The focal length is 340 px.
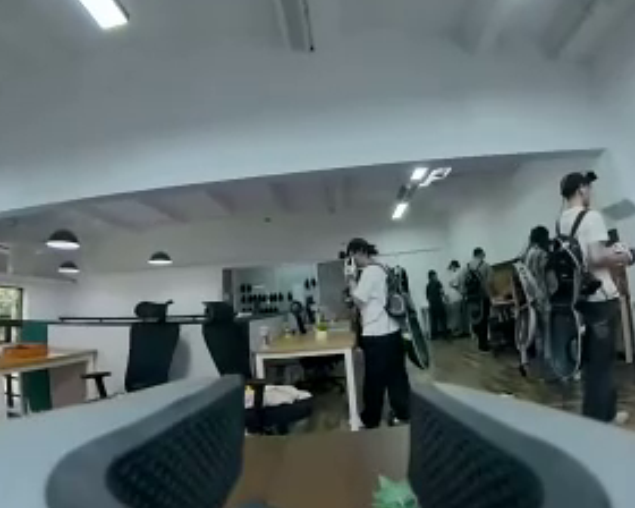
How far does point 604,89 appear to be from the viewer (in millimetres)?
2469

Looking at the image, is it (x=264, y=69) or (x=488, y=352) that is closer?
(x=264, y=69)

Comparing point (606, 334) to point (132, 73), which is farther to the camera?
point (132, 73)

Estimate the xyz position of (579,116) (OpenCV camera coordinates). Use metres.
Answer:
(2.513, -1.255, 2.586)

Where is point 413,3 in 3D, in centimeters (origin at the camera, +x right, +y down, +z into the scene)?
(83.8, -216.9, 243.0)

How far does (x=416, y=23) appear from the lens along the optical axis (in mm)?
2677

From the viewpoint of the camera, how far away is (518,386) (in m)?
3.17

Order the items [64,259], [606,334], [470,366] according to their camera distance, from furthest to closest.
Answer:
[64,259] → [470,366] → [606,334]

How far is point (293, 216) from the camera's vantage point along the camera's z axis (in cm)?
565.3

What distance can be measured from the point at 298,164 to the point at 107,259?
4.94 m

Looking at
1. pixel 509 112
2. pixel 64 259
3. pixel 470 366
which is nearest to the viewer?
pixel 509 112

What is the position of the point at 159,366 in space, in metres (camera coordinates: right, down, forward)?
(-1.148, 0.838, 2.364)

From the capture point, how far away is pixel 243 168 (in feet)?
9.18

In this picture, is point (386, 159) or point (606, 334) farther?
point (386, 159)

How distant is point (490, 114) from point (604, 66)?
1.37 meters

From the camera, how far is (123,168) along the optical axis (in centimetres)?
290.4

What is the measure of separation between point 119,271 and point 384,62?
567.7 cm

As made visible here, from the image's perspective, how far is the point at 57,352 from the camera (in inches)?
93.59

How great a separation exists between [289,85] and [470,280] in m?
4.12

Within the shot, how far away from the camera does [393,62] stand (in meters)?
2.80

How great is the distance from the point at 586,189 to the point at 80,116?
4585mm

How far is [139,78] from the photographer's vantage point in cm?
298.2

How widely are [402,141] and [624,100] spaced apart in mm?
2201
